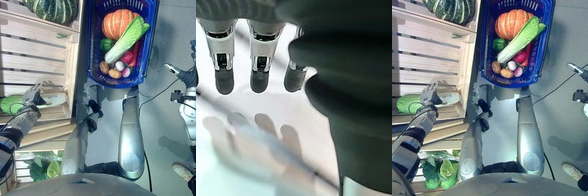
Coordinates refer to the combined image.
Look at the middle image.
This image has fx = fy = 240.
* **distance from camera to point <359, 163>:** 8 cm
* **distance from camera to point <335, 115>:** 7 cm
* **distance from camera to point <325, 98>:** 7 cm
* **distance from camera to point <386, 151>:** 7 cm
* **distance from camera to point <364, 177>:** 8 cm
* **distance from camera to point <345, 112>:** 7 cm
